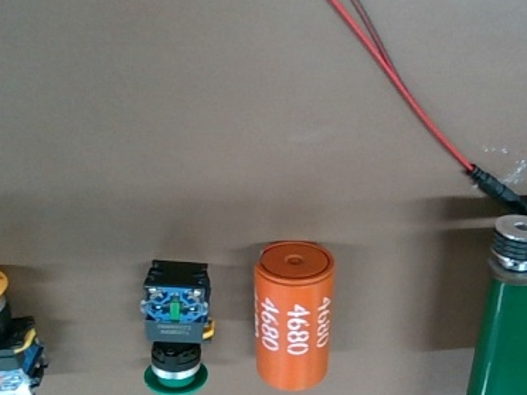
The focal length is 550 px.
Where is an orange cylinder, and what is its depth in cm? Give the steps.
Location: (293, 271)
Endpoints: (294, 242), (294, 390)
Apparent size = 390 − 242 = 148 px
Actual size ≈ 8.8 cm
Distance from the camera = focal length × actual size / apparent size = 550 × 8.8 / 148 = 32.7 cm
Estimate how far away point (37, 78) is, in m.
0.263
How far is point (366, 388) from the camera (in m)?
0.398
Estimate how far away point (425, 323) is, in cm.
37.3
